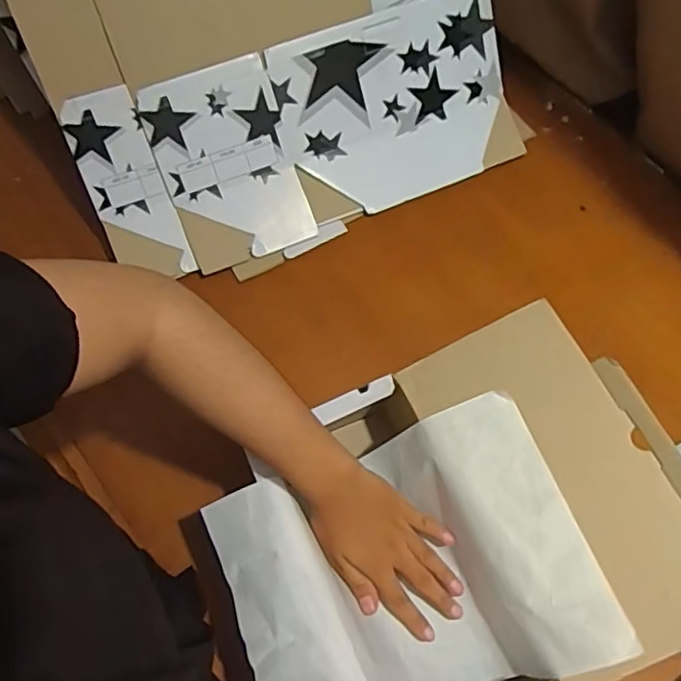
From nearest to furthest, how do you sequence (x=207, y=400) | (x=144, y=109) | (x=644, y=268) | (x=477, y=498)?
(x=207, y=400), (x=477, y=498), (x=144, y=109), (x=644, y=268)

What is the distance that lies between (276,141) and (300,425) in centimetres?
36.7

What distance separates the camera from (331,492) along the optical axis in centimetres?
45.2

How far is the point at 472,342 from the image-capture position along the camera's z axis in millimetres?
516

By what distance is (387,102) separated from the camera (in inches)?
27.43

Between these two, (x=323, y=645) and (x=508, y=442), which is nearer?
(x=323, y=645)

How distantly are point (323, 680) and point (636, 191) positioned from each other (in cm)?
65.0

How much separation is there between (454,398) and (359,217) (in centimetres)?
28.0

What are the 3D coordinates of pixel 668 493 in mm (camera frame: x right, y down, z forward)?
(248, 116, 453)

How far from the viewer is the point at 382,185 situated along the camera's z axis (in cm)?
70.5

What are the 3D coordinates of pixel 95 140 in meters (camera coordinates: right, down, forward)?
(-0.251, -0.203, 0.607)

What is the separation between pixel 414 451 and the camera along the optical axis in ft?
1.67

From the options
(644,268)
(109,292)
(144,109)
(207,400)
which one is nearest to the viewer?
(109,292)

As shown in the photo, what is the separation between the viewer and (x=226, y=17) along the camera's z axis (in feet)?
2.27

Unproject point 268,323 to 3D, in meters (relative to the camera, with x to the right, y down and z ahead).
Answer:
(-0.080, -0.018, 0.651)

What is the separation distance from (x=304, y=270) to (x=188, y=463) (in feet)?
0.81

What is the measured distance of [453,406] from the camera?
497 mm

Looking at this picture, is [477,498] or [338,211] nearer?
[477,498]

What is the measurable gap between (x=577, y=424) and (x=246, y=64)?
48.2 cm

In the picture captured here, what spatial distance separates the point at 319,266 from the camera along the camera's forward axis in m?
0.68

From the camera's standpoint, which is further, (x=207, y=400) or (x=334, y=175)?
(x=334, y=175)

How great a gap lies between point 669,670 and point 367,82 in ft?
2.16

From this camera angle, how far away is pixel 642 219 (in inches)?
28.41
